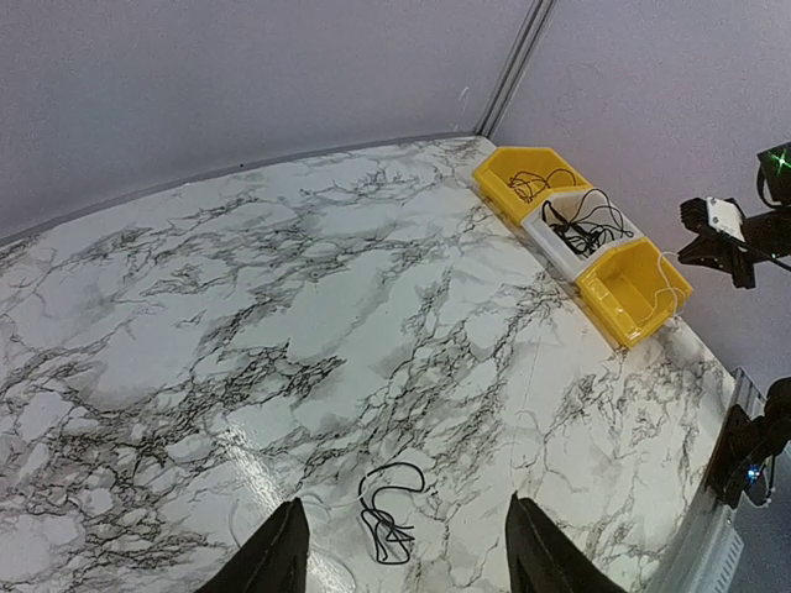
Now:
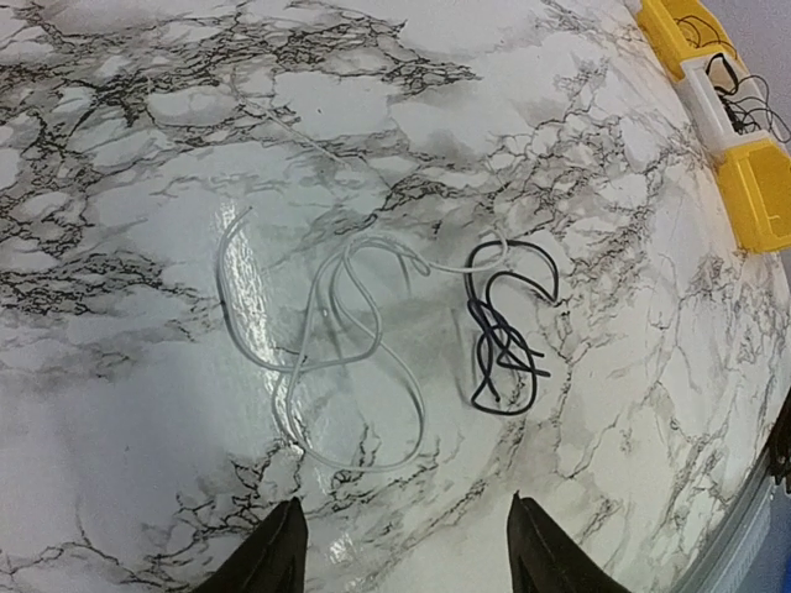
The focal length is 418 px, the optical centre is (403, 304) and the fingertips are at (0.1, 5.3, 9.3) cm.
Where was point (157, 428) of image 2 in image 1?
out of view
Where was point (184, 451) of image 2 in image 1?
out of view
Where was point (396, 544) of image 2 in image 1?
out of view
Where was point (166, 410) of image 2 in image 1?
out of view
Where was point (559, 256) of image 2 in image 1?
[421, 460]
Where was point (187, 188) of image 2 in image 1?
[204, 495]
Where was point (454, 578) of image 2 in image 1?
out of view
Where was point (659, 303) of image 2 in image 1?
[521, 449]
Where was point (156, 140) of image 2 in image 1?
[179, 472]
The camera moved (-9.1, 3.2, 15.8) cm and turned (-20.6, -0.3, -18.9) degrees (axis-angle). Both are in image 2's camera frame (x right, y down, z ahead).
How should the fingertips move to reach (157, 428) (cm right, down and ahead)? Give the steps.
Same point in image 1: out of view, so can't triangulate
Depth: about 12.3 cm
Right of the camera: about -8.5 cm
Down from the camera: about 4.3 cm
Offset = (right, down, depth) - fingertips = (-8.5, 4.3, 12.3) - (0.1, 5.3, 9.3) = (-8.6, -1.0, 3.0) cm
Between the fingers? no
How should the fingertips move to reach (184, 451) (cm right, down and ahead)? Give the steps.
Same point in image 1: out of view, so can't triangulate
Depth: about 12.5 cm
Right of the camera: about -7.6 cm
Down from the camera: about 5.1 cm
Offset = (right, down, depth) - fingertips = (-7.6, 5.1, 12.5) - (0.1, 5.3, 9.3) = (-7.7, -0.2, 3.2) cm
Between the fingers? no
